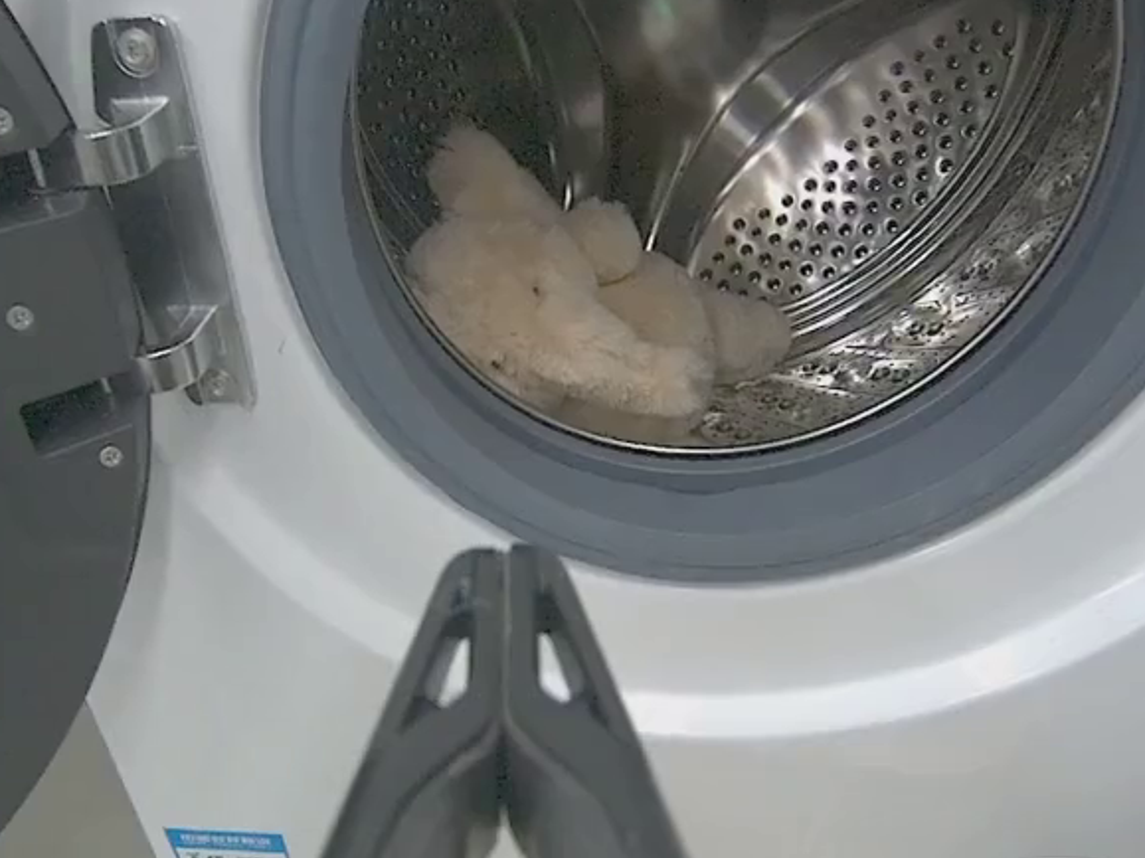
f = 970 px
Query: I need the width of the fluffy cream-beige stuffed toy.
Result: 0.167m
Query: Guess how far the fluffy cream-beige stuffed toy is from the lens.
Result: 0.490m
